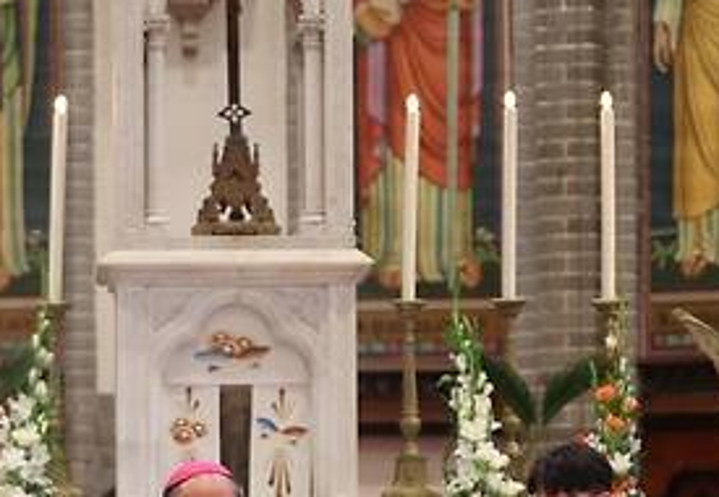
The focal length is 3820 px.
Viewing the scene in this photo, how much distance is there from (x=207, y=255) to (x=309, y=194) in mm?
458

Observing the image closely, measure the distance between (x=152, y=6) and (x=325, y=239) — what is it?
935mm

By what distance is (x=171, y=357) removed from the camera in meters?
11.9

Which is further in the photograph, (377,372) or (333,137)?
(377,372)

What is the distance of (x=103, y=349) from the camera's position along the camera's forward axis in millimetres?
19089

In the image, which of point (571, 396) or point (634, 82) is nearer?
point (571, 396)

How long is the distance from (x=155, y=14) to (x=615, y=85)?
24.1 ft

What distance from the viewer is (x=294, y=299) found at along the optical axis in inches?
472

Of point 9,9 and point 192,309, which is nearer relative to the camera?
point 192,309

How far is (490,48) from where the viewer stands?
19.5 m

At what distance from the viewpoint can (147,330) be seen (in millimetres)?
11936

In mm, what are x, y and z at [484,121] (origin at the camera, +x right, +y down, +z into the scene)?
(638, -645, 19509)

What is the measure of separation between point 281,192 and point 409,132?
13.6ft

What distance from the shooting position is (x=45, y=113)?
1942 cm

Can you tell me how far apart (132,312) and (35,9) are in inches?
303

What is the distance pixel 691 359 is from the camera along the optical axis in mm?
18855

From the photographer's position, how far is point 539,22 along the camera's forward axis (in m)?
19.3

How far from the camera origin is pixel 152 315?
11.9m

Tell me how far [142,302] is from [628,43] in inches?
303

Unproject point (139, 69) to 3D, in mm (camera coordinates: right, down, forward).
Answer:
(-700, -571, 12187)

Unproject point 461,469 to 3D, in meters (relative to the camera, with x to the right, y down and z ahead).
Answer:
(0.32, 0.70, 12.16)
